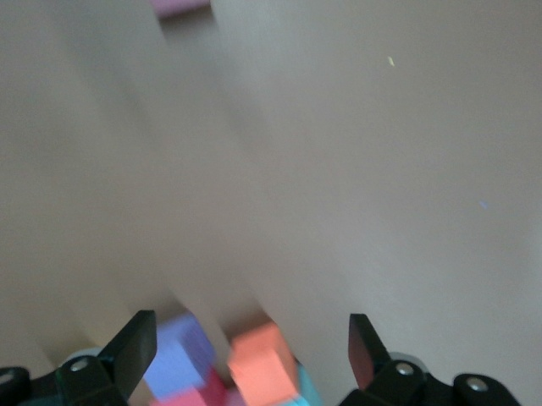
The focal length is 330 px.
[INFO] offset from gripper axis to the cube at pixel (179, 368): left by 9.4 centimeters; down by 13.4 centimeters
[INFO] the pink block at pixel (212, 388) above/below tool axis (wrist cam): down by 17.9 centimeters
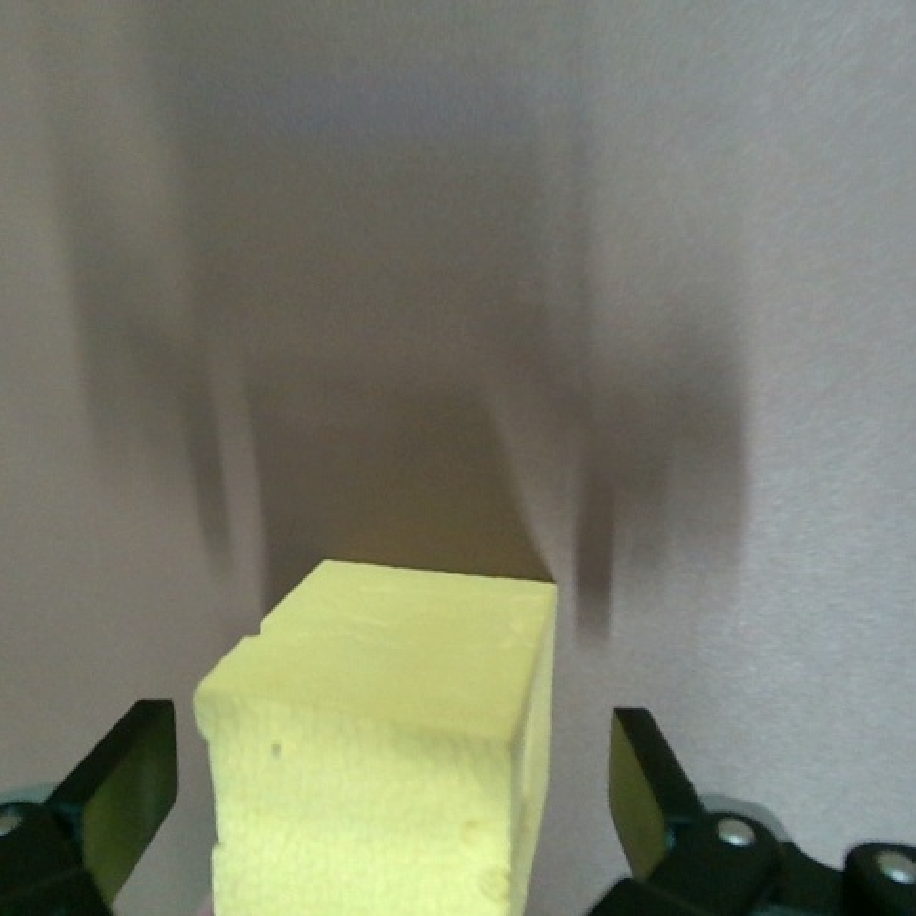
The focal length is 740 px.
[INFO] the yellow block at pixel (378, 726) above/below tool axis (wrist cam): up by 2.3 centimeters
